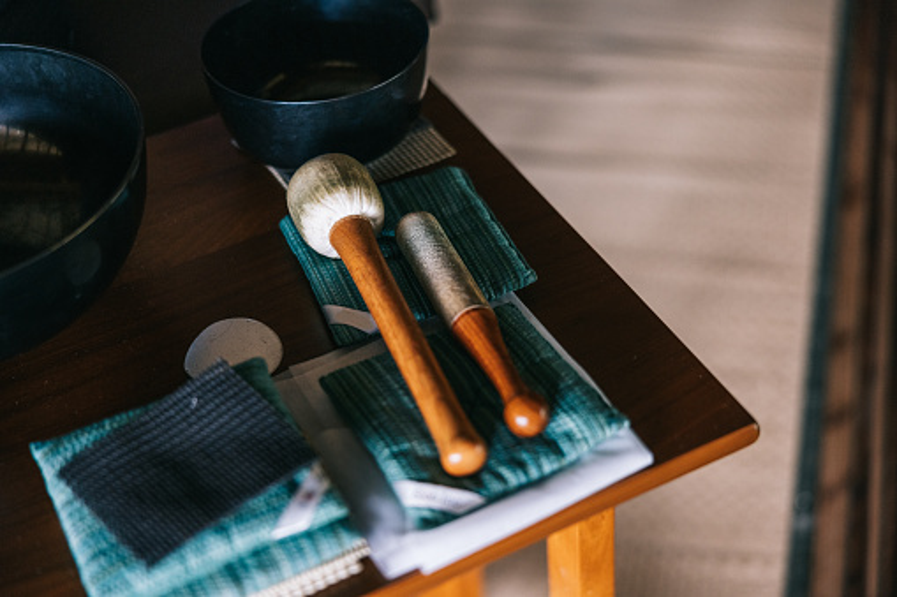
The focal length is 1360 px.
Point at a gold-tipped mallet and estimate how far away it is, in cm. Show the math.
Pixel: (351, 238)
Opposite edges: (312, 161), (474, 471)
Apparent span = sqrt((474 - 312)^2 + (471 - 161)^2) = 350 px
Physical span: about 24.3 cm
Distance from the camera = focal length * physical span / apparent span = 1360 * 24.3 / 350 = 94.4 cm
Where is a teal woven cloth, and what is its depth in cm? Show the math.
Pixel: (483, 407)
Opposite edges: (346, 421), (621, 414)
Apparent span = sqrt((621 - 346)^2 + (421 - 414)^2) = 275 px
Physical span: about 17.8 cm
Distance from the camera = focal length * physical span / apparent span = 1360 * 17.8 / 275 = 88.0 cm
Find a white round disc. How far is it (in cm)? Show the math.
Pixel: (233, 346)
Opposite edges: (187, 351), (279, 339)
Apparent span = sqrt((279 - 187)^2 + (351 - 339)^2) = 93 px
Physical span: about 6.6 cm
Distance from the camera = focal length * physical span / apparent span = 1360 * 6.6 / 93 = 96.5 cm
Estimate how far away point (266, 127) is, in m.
1.033
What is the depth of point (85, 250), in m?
0.866
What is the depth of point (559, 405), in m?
0.884
